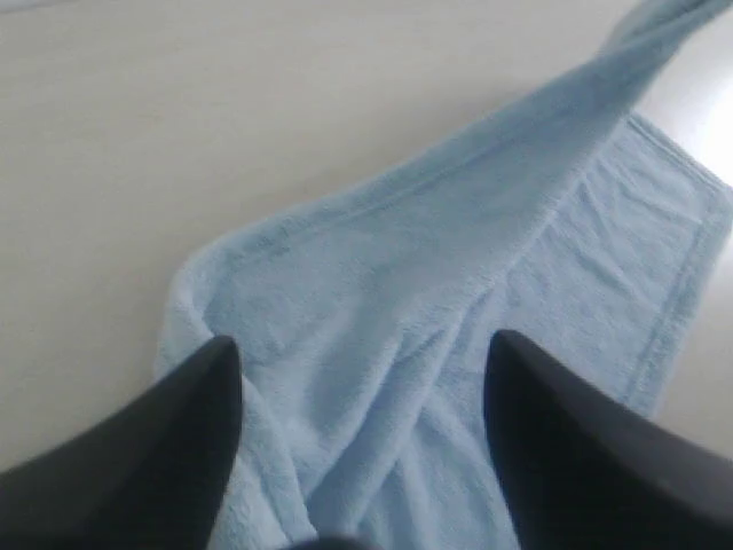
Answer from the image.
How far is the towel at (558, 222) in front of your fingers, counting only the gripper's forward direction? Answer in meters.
~0.300 meters
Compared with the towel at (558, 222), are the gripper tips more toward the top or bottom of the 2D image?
bottom
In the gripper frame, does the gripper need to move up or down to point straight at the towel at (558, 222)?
down
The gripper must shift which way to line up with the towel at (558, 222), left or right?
right
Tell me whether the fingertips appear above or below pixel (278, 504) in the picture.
above
